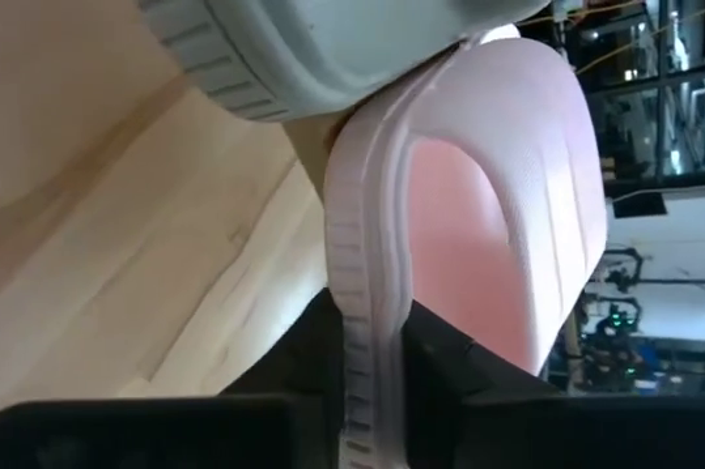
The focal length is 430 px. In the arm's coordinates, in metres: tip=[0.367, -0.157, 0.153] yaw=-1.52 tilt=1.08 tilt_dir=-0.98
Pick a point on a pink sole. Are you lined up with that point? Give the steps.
Pink sole: pixel (360, 301)
Spot straight below the gripper: (55, 293)
Offset right in the picture ~ -0.023 m, after correcting for the viewing angle (in raw pixels, the point is right of the landing spot)
Offset up in the picture ~ 0.002 m
Picture right, in the arm's axes = (cos(yaw), sin(yaw)) = (cos(-1.52), sin(-1.52)) = (0.051, -0.999)
Picture up, in the arm's axes = (-sin(yaw), cos(yaw)) = (0.999, 0.051)
Move = offset right * picture right + offset up * picture up = -0.023 * (0.051, -0.999) + 0.002 * (0.999, 0.051) = (0.001, 0.023) m
New position = tip + move = (0.367, -0.157) + (0.001, 0.023) = (0.368, -0.134) m
Distance to move = sqrt(0.001**2 + 0.023**2) = 0.023 m
Lined up (within 0.02 m)? 0.023 >= 0.02, so no
